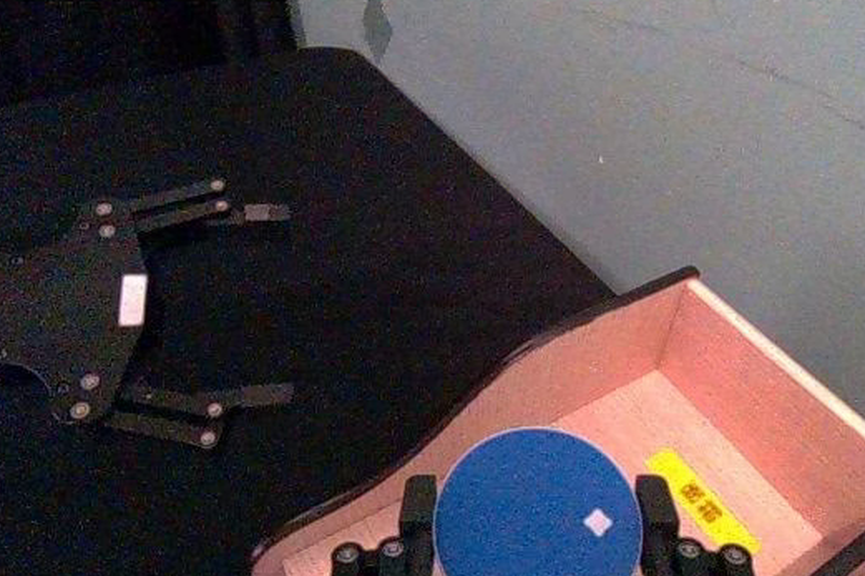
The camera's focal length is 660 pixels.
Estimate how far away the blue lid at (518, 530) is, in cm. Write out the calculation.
Actual size ~ 4.7 cm
Endpoints: (435, 530), (641, 530)
Apparent size = 641 - 435 = 206 px
Depth = focal length * actual size / apparent size = 660 * 4.7 / 206 = 15.1 cm
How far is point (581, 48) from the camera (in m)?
0.40
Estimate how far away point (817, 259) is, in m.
0.31
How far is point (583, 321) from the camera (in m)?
0.23
